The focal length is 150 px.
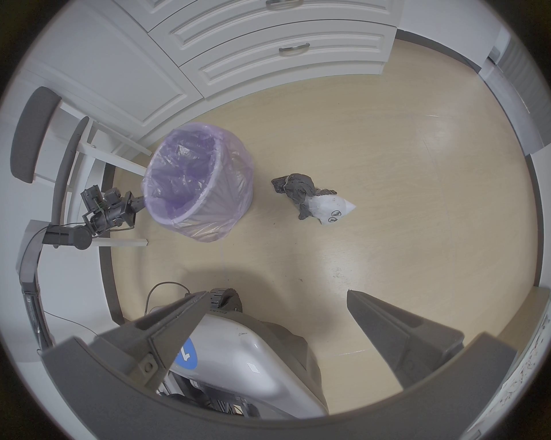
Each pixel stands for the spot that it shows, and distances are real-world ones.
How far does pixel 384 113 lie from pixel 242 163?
564 millimetres

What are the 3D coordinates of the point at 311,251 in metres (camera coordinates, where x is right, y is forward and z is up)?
(0.105, 0.424, -0.090)

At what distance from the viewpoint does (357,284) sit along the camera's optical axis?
1.262 feet

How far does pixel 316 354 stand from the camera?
1.259 feet

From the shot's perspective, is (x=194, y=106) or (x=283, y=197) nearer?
(x=283, y=197)

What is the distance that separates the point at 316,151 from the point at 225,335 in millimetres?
535

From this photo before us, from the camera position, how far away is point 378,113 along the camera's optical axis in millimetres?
407

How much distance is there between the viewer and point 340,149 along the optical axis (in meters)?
0.430

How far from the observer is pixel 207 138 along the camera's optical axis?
26.4 cm

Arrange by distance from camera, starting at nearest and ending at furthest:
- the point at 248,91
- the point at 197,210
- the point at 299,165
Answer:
1. the point at 197,210
2. the point at 299,165
3. the point at 248,91

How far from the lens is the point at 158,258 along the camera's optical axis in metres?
0.557

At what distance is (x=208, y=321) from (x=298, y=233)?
32.0 cm

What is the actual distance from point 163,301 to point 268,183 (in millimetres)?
705

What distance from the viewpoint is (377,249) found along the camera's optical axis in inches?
15.04

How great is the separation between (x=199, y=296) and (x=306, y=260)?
37.9 centimetres

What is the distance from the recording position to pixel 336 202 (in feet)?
1.135

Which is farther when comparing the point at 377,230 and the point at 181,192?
the point at 377,230

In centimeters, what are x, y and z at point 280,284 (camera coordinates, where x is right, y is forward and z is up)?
(1.6, 43.5, -19.4)

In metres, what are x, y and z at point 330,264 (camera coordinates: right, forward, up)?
(0.161, 0.409, -0.129)

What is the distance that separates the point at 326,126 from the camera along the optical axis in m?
0.447

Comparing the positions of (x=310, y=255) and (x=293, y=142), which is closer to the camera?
(x=310, y=255)

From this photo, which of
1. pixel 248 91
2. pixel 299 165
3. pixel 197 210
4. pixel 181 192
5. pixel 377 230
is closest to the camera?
pixel 197 210

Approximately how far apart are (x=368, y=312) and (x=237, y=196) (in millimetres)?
299
